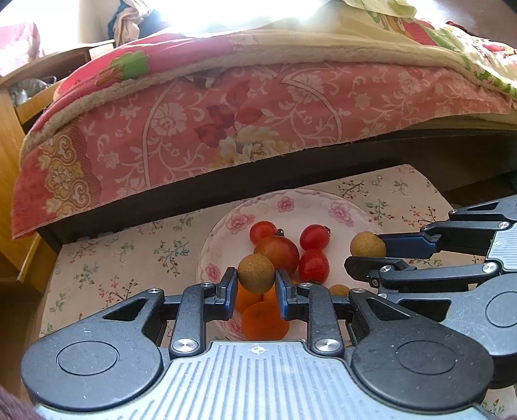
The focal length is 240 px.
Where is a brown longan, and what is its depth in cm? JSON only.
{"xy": [255, 274], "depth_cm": 14.4}
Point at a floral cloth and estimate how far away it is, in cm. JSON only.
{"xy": [129, 258], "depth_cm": 27.3}
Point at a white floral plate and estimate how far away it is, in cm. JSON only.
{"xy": [226, 233], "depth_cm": 25.2}
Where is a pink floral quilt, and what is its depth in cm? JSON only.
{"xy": [226, 122], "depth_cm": 26.2}
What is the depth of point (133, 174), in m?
0.271
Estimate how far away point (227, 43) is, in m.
0.209
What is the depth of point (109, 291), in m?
0.240
